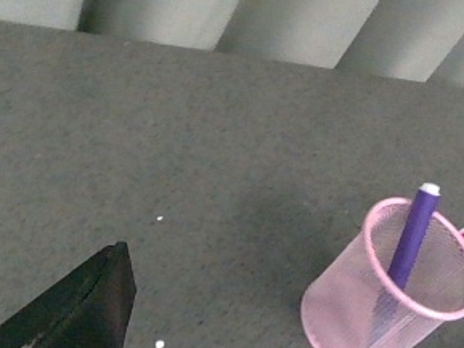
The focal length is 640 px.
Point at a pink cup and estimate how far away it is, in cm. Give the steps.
Pixel: (362, 321)
Edges: (308, 338), (458, 233)
Apparent span = √((458 − 308)² + (338 − 233)²) = 183 px
True span ≈ 12.4 cm
Depth = focal length × true span ÷ apparent span = 640 × 12.4 ÷ 183 = 43.4 cm
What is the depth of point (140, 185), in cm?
45.2
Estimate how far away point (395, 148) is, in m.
0.646
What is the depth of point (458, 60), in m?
0.808
